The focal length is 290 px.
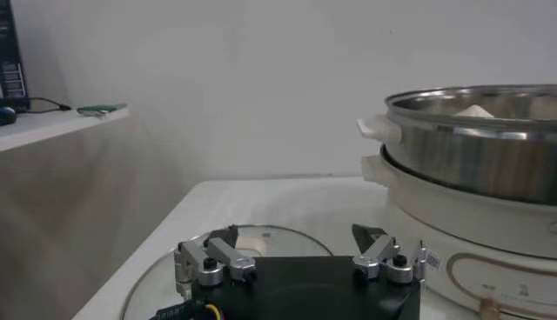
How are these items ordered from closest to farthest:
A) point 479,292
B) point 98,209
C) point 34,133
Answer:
point 479,292
point 34,133
point 98,209

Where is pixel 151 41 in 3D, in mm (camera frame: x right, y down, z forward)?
(-298, -280, 654)

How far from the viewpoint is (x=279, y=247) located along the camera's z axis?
44.9 centimetres

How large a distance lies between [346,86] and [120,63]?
53.7 centimetres

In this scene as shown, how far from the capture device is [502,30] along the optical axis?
0.575 meters

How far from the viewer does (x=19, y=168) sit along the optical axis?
0.798m

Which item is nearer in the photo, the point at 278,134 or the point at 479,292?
the point at 479,292

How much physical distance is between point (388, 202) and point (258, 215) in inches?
10.22

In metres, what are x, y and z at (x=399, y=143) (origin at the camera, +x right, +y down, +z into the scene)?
(0.139, -0.023, 0.337)

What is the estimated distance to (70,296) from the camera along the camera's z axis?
0.956 meters

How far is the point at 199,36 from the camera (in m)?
0.641

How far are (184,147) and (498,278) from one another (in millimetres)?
666

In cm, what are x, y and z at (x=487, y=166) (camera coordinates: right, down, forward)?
(18.5, 0.3, 25.3)

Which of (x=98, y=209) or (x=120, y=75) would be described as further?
(x=98, y=209)

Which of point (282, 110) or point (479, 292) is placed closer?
point (479, 292)

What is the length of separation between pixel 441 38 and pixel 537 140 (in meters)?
0.453

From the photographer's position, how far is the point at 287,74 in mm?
648

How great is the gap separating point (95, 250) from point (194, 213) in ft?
1.700

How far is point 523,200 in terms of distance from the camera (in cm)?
24.4

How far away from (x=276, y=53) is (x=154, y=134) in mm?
368

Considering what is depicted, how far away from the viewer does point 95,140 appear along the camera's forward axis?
2.459 ft

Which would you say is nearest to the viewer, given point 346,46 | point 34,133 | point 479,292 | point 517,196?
point 517,196

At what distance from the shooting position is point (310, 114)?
2.210 feet
